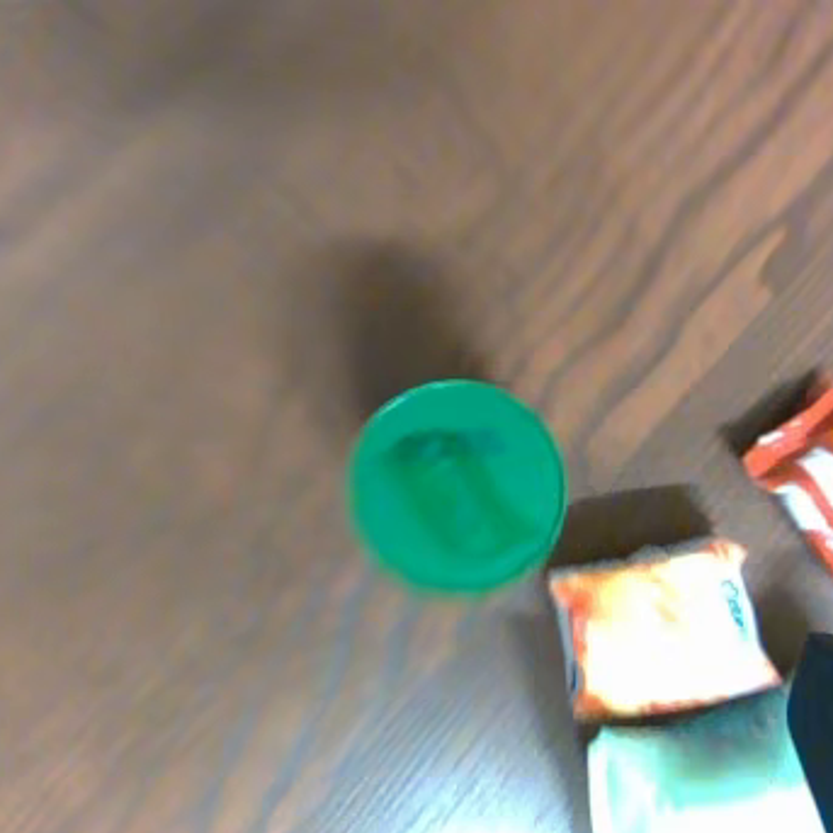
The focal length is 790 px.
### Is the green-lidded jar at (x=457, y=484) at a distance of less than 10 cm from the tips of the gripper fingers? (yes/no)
No.

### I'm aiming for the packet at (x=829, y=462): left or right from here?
Right.

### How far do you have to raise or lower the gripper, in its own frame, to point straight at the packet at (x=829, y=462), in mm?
60 mm down.

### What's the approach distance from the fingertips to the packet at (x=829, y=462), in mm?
190 mm.

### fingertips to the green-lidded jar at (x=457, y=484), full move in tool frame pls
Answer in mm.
25 mm to the right, 44 mm down, 142 mm forward.

